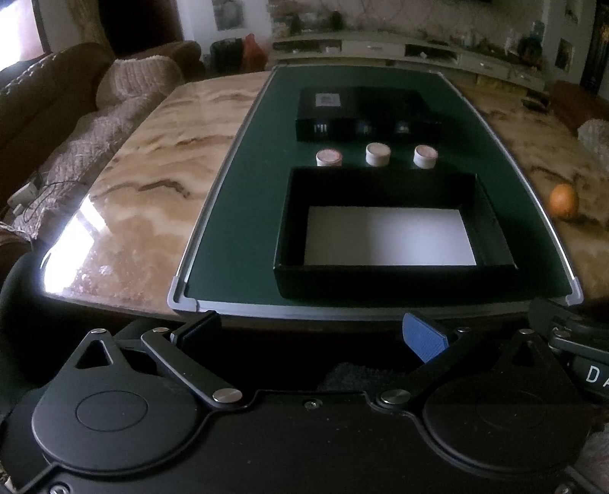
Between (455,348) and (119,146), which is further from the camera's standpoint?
(119,146)

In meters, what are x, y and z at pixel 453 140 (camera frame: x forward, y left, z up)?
(0.496, -0.287, 0.210)

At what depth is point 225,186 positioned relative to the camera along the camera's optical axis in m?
0.434

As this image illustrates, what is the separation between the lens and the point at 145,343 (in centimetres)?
8.0

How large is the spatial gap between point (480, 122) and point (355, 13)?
5.987ft

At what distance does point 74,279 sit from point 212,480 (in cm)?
48.8

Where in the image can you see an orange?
(563, 200)

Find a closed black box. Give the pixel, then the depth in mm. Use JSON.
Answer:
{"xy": [365, 114], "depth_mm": 467}

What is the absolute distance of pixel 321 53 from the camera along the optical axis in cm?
172.5

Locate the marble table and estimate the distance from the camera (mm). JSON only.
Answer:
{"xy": [144, 182], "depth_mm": 482}

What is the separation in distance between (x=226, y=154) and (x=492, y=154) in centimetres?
51.9

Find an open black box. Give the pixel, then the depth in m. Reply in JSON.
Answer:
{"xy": [395, 275], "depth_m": 0.269}

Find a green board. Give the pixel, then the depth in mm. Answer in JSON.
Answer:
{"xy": [244, 212], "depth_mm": 395}

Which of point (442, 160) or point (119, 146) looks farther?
point (119, 146)

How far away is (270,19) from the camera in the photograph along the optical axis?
1.591 m

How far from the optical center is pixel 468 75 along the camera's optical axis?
1667 mm

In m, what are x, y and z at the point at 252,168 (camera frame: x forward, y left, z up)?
(0.458, 0.098, 0.128)

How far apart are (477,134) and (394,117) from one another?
0.747 feet

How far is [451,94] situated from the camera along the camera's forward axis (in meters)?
0.653

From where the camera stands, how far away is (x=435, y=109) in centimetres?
58.3

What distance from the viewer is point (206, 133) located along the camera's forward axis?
576mm

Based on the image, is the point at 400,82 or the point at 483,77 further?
the point at 483,77
